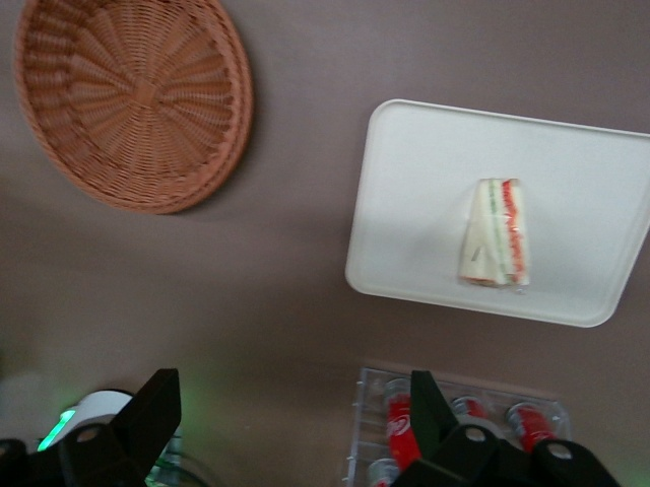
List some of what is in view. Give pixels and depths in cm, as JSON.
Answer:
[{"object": "sandwich", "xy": [494, 234], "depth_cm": 47.3}, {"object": "cream tray", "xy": [427, 182], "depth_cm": 52.0}, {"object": "reddish-brown wicker basket", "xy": [132, 96], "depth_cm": 50.9}]

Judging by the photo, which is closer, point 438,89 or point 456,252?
point 438,89

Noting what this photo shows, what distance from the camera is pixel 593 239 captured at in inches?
20.64

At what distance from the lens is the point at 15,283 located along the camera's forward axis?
0.627 meters

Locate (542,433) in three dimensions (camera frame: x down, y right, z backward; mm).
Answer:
(258, 299, -545)

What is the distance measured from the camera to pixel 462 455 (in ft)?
0.313

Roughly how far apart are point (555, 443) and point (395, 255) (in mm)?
462

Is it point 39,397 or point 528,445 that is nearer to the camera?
point 528,445

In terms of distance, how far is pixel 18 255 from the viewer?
0.611m

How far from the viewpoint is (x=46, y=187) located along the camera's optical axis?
0.571 metres

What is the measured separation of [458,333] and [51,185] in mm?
636

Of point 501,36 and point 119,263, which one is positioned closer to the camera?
point 501,36

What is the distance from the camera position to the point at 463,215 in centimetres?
52.9

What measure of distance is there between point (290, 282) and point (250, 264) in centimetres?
6.6

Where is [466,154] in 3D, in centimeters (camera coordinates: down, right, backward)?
(-12.1, 17.8, -50.4)

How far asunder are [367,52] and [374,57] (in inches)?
0.41

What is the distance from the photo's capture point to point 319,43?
1.574 feet

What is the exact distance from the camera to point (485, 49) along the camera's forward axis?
0.466 metres
